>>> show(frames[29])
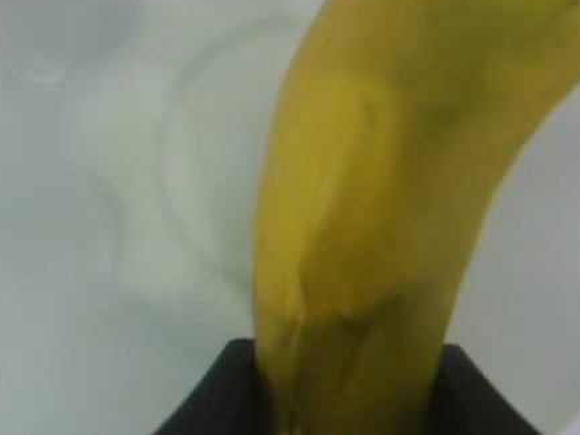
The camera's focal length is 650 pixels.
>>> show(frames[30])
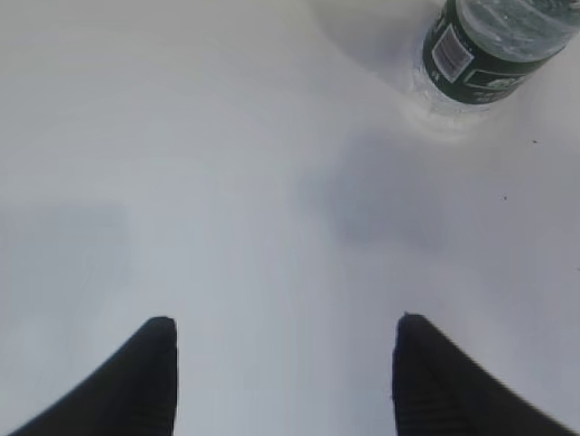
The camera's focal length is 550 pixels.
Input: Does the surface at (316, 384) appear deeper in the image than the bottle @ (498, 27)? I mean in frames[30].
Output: yes
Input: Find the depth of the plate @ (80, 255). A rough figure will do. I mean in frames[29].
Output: 21 cm
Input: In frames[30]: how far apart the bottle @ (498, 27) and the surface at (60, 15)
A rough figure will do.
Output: 26 cm
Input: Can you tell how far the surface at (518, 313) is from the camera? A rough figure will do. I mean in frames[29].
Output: 26 cm
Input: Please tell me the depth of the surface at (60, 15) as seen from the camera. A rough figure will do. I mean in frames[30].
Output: 34 cm
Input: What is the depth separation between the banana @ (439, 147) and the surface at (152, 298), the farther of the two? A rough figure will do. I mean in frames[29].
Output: 13 cm
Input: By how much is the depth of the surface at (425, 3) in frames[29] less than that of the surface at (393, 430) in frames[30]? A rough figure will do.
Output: 23 cm
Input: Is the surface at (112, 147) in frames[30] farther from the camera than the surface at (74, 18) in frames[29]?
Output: yes
